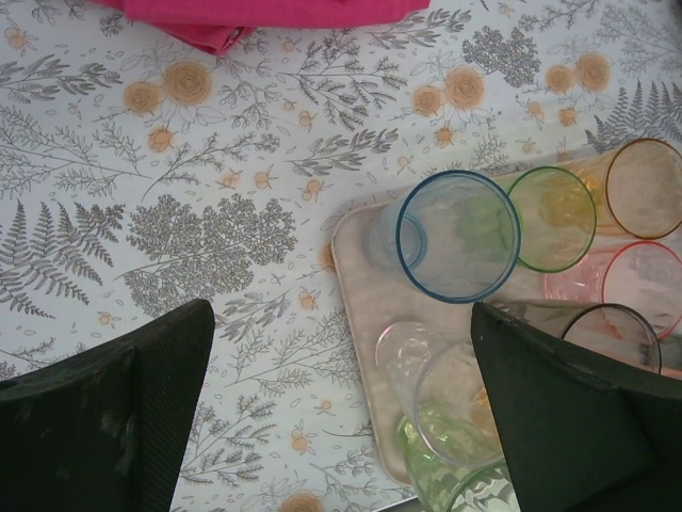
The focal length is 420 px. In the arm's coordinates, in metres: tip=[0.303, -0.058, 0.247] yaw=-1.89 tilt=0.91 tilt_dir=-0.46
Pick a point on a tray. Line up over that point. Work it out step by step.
Tray: at (379, 301)
Where the gripper would land: (299, 284)
Gap right in the image ≈ 0.076 m
Gap up in the image ≈ -0.016 m
Image right, in the arm's axes = (cos(yaw), sin(yaw)) = (cos(-1.89), sin(-1.89)) = (-0.314, -0.949)
Image up, in the arm's axes = (-sin(yaw), cos(yaw)) = (0.949, -0.314)
Move = gap right × image right + gap up × image up = 0.076 × (-0.314, -0.949) + (-0.016) × (0.949, -0.314) = (-0.039, -0.067) m
New position = tip + move = (0.303, -0.058) + (-0.039, -0.067) = (0.264, -0.125) m
Distance to move = √((-0.039)² + (-0.067)²) = 0.078 m
Lined up before the move (within 0.02 m)? 0.078 ≥ 0.02, so no
